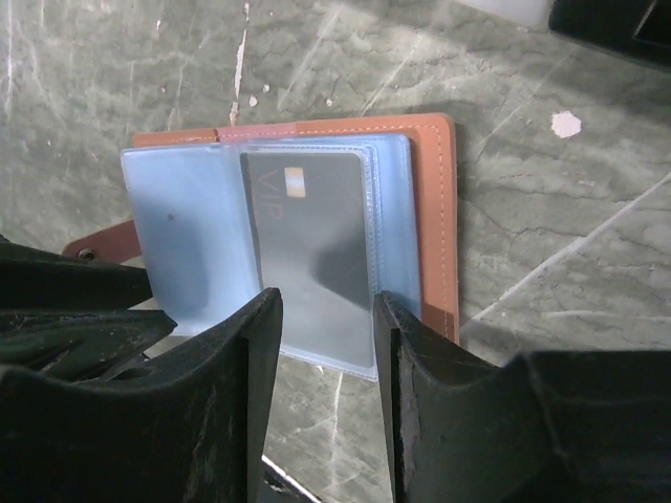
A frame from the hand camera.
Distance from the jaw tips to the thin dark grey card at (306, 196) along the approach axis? About 1.1 inches.
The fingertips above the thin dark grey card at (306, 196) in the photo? No.
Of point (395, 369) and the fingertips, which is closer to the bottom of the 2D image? Point (395, 369).
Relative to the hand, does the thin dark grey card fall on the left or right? Left.
